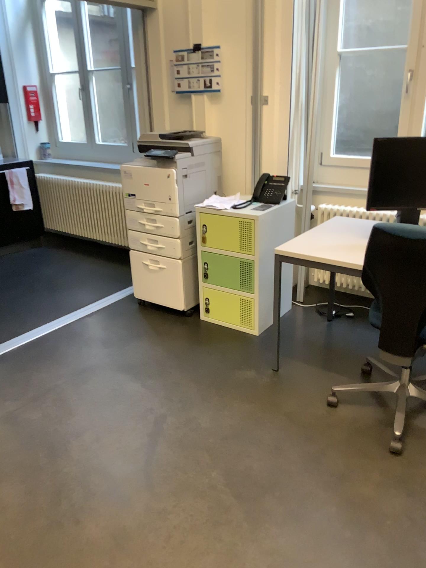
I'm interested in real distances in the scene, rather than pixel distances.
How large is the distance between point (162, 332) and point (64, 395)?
831 millimetres

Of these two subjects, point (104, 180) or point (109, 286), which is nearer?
point (109, 286)

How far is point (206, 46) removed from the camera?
130 inches

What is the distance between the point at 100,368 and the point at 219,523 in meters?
1.30

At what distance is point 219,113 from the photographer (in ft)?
11.1

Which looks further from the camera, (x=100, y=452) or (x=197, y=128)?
(x=197, y=128)

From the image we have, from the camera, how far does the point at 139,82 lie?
3.71m

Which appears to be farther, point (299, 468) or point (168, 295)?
point (168, 295)

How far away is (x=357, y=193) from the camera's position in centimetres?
342

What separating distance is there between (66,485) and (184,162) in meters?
2.00

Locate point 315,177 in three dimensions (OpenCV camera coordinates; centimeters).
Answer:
(79, -77, 362)

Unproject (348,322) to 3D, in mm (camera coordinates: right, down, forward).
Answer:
(943, 304, 3256)

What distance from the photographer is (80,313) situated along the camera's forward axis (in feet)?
11.3

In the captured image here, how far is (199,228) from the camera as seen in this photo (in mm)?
3154

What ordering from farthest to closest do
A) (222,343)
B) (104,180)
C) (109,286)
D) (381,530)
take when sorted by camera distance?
(104,180), (109,286), (222,343), (381,530)

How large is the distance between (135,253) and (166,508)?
1935 millimetres

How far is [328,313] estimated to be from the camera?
3.37m

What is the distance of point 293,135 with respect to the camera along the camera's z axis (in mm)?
3193

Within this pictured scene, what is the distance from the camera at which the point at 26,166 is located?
15.7 ft

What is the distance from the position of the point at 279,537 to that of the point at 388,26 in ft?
9.93

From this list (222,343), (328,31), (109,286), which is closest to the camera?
(222,343)

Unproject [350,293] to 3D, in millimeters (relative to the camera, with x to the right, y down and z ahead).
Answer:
(1070, 117, 3637)

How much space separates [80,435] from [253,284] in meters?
1.34
